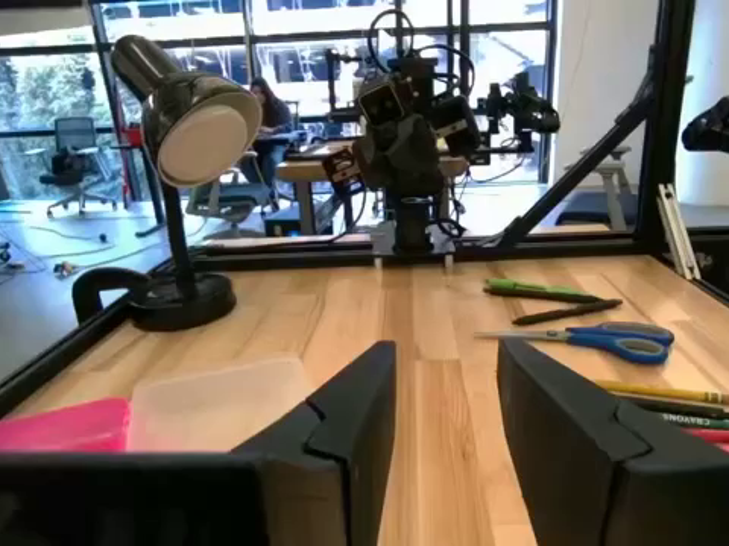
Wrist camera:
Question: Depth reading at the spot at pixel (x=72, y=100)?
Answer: 437 cm

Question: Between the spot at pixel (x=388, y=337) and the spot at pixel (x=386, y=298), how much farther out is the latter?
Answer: 10 cm

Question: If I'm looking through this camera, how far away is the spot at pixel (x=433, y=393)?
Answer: 43 cm

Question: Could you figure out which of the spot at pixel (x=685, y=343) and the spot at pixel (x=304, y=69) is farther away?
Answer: the spot at pixel (x=304, y=69)

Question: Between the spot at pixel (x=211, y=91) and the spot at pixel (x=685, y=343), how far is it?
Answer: 53 cm

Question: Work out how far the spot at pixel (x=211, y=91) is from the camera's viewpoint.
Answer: 49 cm

